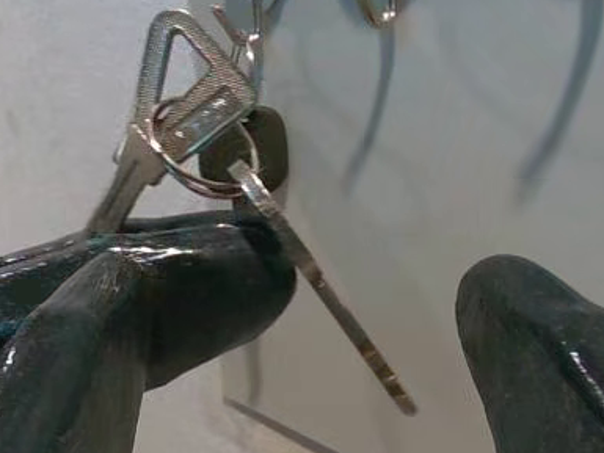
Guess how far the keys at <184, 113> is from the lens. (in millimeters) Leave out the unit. 108
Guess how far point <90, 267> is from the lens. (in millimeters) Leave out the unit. 92
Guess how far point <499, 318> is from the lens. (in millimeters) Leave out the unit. 87
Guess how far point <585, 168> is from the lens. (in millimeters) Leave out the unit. 162
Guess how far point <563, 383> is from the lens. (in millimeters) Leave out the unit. 70
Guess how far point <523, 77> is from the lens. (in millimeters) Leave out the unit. 170
